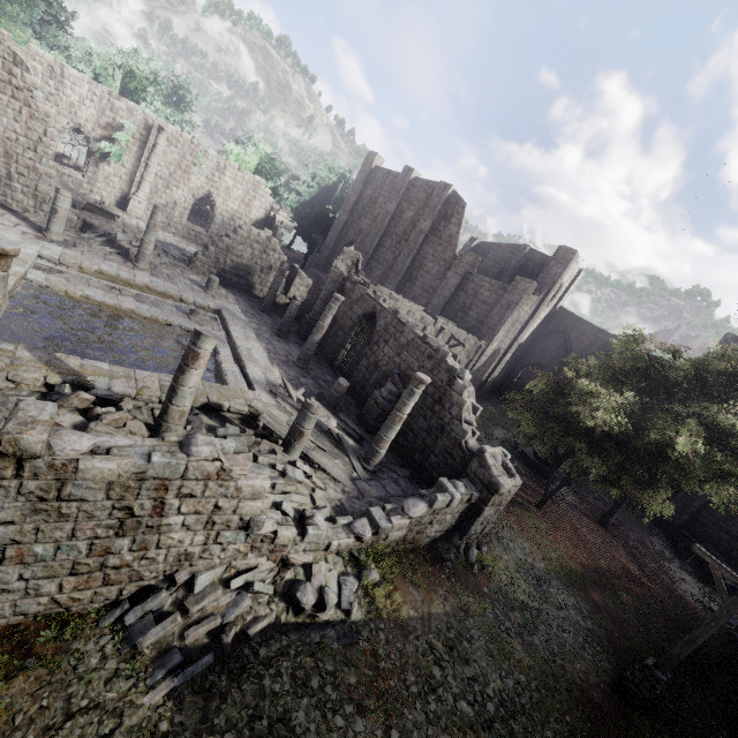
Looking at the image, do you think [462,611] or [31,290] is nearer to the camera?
[462,611]

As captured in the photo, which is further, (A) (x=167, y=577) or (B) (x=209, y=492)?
(A) (x=167, y=577)

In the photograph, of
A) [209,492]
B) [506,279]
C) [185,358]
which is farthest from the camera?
[506,279]

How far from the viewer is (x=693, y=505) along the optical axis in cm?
2450

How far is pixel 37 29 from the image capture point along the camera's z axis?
2473cm

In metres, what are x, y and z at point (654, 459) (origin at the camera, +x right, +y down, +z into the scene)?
(12.18, 3.86, 15.74)

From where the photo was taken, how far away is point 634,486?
16.4m

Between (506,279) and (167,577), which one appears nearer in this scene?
(167,577)

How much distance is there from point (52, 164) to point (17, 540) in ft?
96.7

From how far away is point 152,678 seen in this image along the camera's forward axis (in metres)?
6.15

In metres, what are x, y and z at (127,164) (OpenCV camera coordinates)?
(-17.06, -14.46, 26.06)

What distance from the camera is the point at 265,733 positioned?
625 cm

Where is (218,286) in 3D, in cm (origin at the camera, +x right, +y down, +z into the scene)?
(-932, -511, 2286)

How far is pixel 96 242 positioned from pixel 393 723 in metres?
22.6

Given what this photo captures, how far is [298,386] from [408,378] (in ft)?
15.9

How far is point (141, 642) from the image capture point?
20.8 ft

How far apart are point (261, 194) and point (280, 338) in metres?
17.4

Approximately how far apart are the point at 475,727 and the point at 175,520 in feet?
25.6

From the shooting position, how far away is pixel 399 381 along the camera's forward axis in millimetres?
16156

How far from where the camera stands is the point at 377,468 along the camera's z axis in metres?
13.3

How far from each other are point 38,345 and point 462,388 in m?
13.5

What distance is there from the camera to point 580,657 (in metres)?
11.3

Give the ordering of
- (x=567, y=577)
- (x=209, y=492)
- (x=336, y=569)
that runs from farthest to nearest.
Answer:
(x=567, y=577) → (x=336, y=569) → (x=209, y=492)
